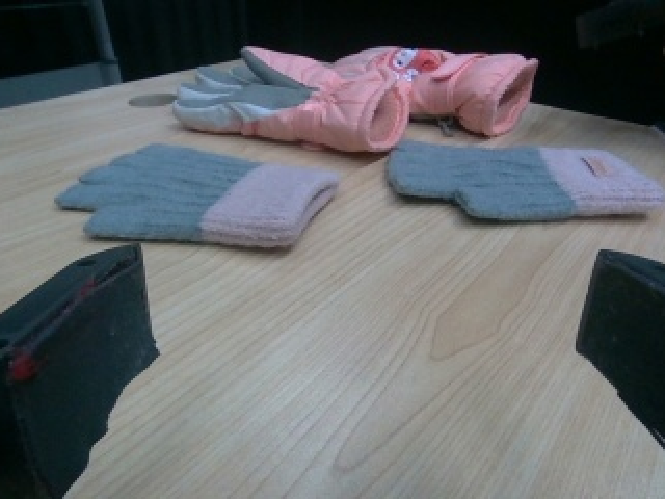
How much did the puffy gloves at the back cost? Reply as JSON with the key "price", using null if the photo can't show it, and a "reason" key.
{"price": null, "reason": "The photo doesn't show what the gloves cost."}
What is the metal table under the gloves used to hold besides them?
It's a wood-look table, not metal.
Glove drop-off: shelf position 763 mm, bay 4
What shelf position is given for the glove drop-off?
763 mm
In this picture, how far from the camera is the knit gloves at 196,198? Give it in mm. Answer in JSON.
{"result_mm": 257}
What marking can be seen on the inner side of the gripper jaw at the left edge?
It has red smudges on its dark surface.
